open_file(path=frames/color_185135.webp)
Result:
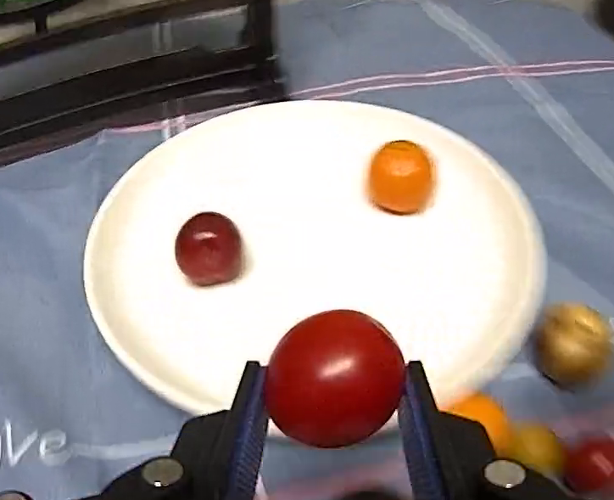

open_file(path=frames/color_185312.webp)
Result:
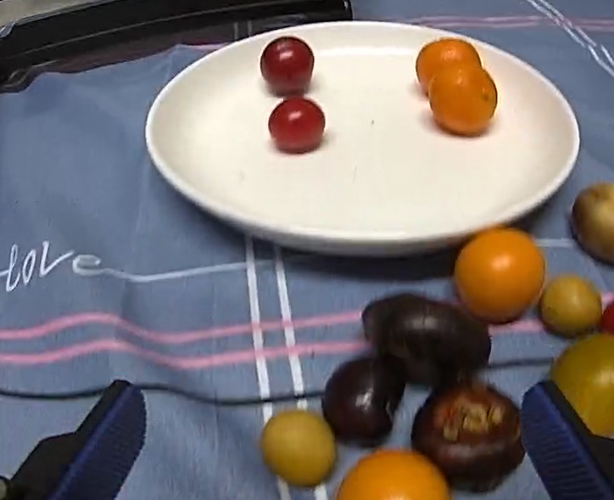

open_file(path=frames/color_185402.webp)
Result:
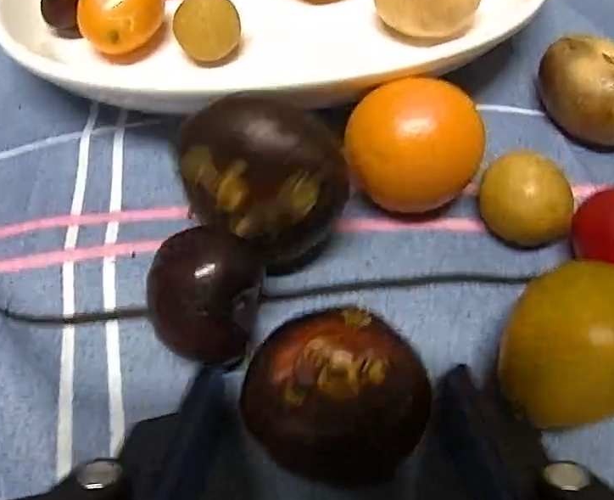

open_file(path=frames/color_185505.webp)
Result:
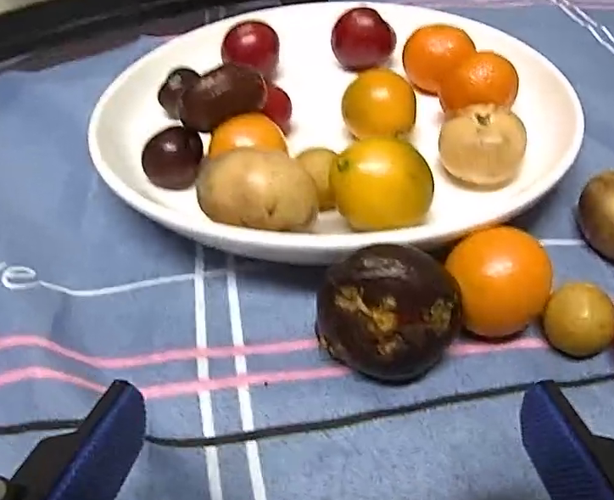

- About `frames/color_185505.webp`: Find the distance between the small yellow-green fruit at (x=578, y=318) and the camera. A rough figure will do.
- about 161 mm
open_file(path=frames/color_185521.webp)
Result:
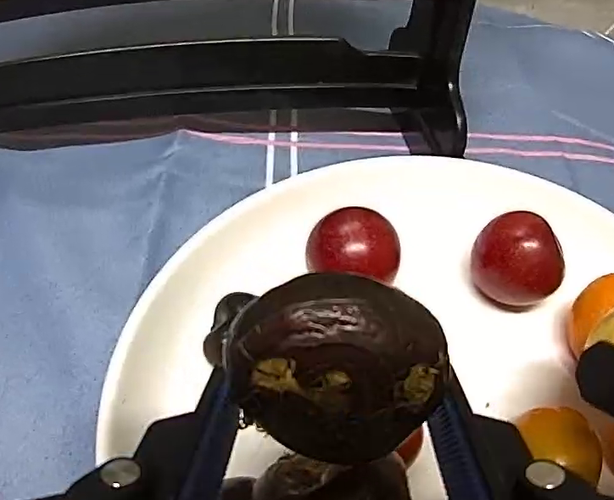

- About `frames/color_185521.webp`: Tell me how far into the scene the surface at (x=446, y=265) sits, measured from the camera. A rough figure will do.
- about 230 mm
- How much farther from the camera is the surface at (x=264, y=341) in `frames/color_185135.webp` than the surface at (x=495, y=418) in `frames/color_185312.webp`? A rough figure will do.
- 101 mm
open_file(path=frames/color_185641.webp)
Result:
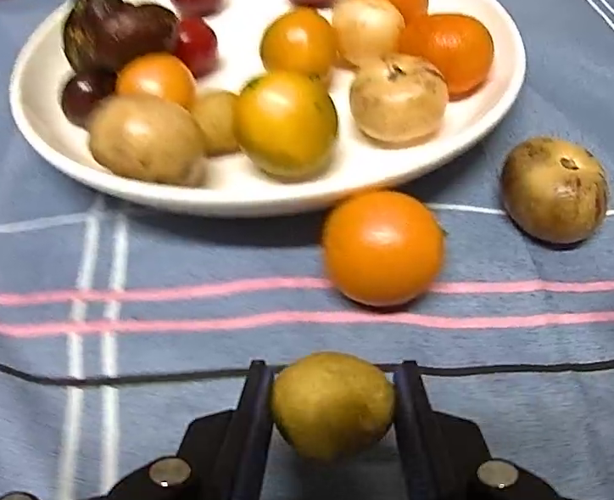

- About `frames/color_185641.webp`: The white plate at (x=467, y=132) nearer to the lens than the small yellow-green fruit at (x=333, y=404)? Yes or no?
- no
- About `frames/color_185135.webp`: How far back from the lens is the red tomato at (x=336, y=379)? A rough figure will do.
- about 101 mm
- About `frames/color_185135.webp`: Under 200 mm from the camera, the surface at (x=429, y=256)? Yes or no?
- no
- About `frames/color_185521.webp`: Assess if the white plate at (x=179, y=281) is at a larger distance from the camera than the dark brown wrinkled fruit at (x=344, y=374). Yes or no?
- yes
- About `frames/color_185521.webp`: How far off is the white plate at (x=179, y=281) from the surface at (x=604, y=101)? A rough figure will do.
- about 324 mm
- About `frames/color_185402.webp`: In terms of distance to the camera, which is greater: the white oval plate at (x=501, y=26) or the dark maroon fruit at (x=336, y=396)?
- the white oval plate
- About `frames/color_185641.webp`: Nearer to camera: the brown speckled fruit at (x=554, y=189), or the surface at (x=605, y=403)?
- the surface at (x=605, y=403)
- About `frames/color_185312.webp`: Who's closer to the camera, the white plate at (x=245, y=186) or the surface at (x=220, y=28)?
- the white plate at (x=245, y=186)
